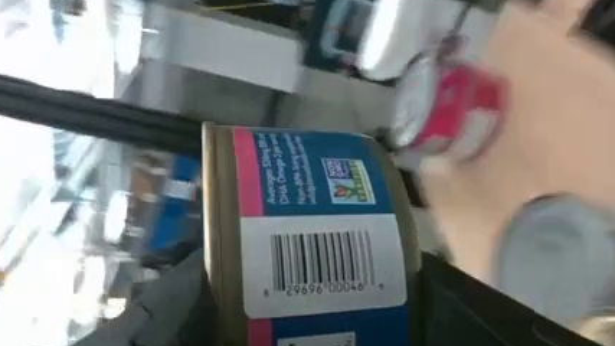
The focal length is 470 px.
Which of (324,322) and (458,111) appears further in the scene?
(458,111)

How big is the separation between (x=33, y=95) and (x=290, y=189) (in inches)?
18.72

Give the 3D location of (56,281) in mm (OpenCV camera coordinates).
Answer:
(-1817, 787, 3247)

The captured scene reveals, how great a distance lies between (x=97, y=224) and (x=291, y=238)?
13.101ft

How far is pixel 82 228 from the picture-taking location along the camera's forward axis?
362.1cm

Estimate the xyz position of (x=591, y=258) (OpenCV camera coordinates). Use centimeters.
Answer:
(13.9, 4.2, 23.4)

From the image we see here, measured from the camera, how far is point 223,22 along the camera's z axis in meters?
4.722

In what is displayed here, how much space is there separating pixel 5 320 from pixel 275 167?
11.437 feet

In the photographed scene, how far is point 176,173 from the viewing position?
13.465 feet

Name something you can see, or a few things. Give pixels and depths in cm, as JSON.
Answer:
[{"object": "held tin", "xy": [307, 278], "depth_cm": 8.8}, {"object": "shelf", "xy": [569, 113], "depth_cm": 31.7}]

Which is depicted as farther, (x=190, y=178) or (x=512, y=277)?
(x=190, y=178)

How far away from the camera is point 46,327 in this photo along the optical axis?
3.043m

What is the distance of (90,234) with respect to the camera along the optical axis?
3600 millimetres

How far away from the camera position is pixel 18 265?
3.003 metres

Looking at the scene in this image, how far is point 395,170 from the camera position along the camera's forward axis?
4.25 inches

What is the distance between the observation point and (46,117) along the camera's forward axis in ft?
1.557

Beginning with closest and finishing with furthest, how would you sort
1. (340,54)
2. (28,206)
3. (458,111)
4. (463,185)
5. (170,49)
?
(458,111) → (463,185) → (340,54) → (28,206) → (170,49)

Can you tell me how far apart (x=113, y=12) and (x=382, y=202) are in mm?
5012
